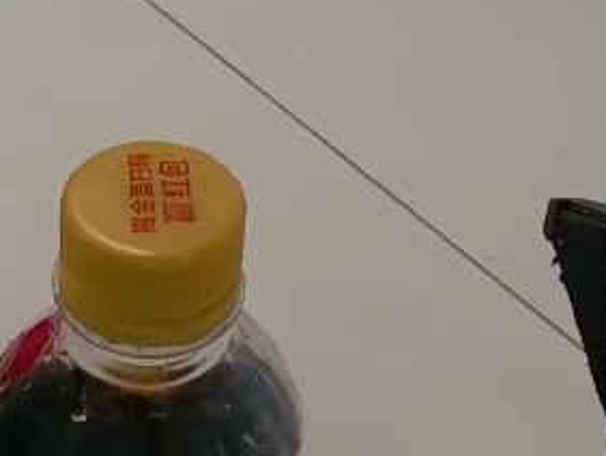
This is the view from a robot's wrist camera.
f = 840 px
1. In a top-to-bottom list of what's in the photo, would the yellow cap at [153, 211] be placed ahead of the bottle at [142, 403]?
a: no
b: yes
b
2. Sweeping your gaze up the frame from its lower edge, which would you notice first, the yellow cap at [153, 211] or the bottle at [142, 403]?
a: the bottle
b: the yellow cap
a
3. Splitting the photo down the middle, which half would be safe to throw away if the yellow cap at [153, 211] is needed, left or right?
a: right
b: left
a
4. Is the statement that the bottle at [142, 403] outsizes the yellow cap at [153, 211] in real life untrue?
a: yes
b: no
b
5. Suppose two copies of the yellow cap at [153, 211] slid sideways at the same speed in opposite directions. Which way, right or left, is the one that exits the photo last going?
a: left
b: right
b
